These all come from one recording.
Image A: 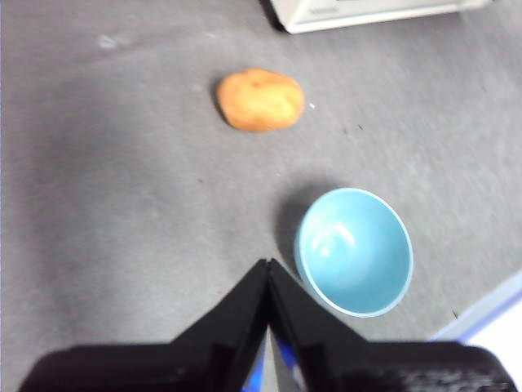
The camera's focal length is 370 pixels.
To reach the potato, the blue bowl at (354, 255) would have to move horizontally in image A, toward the left.
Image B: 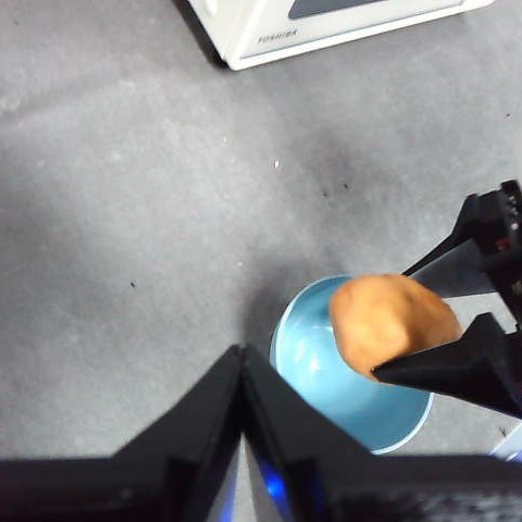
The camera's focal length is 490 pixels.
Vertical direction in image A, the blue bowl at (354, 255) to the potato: up.
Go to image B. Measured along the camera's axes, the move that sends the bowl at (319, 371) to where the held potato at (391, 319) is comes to 2 centimeters right, 5 centimeters up and 11 centimeters back.
